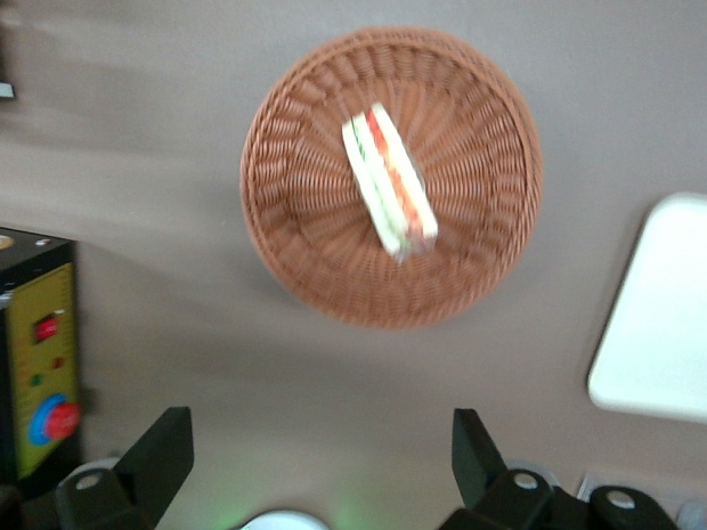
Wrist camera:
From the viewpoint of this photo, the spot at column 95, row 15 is 44.3 cm away.
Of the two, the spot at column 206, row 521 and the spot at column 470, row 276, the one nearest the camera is the spot at column 470, row 276.
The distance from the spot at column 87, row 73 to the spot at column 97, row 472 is 48.0 cm.
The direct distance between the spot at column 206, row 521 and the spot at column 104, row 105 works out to 58.3 cm.
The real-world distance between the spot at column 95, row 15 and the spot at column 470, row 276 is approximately 46.2 cm.
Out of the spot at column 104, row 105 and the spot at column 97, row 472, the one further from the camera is the spot at column 104, row 105.
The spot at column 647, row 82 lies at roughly 44.3 cm from the camera.
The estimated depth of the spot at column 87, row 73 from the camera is 46.1 cm.
